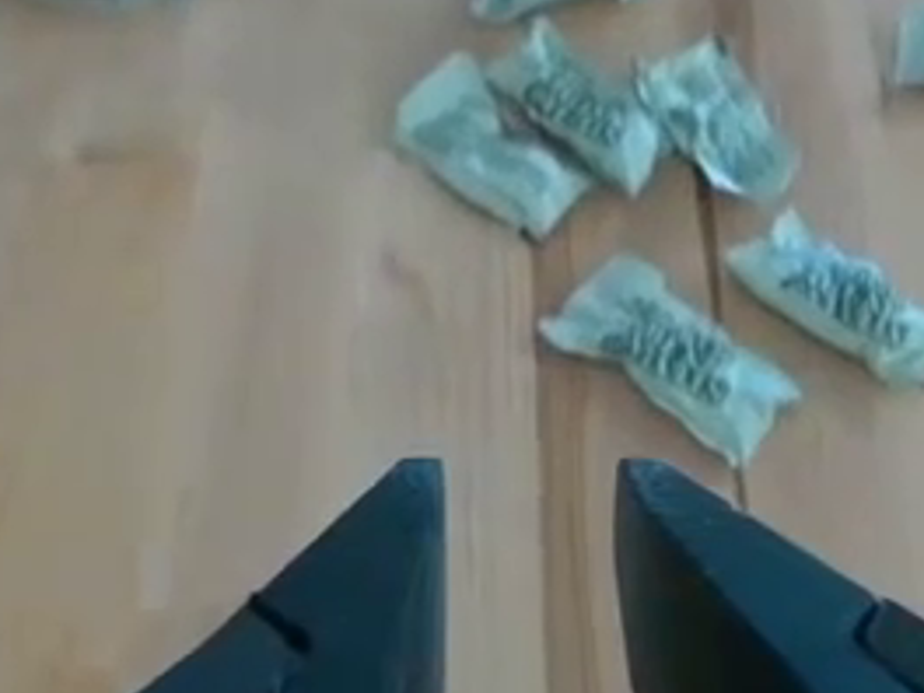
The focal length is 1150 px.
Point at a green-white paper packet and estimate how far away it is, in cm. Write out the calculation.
Pixel: (628, 327)
Endpoints: (578, 287), (764, 436)
Size in the image = √((764 − 578)² + (436 − 287)²) = 238 px
Physical size ≈ 5.6 cm
Depth = focal length × physical size / size in the image = 1150 × 5.6 / 238 = 27.1 cm
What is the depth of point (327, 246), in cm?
28.8
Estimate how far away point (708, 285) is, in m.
0.281
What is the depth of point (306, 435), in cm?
26.2
